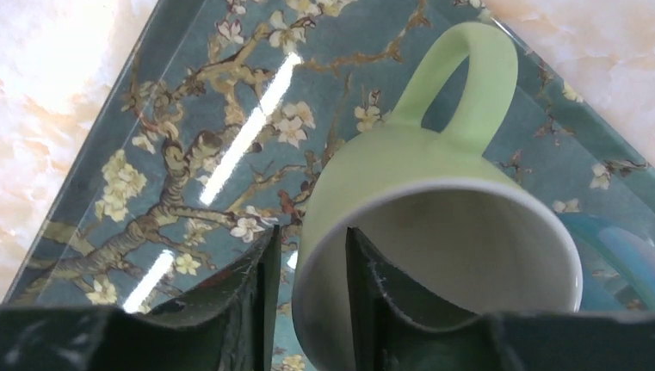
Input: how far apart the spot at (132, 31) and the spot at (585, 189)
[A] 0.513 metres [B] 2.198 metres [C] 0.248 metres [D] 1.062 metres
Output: C
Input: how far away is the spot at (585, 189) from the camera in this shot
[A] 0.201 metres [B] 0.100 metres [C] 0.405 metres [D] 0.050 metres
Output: A
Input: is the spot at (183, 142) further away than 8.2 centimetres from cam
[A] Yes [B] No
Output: A
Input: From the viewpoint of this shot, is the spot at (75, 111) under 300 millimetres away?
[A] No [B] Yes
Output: B
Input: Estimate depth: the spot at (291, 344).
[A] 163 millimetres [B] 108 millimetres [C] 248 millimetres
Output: C
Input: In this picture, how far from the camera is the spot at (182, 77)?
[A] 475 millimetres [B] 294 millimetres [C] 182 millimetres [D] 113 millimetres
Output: C
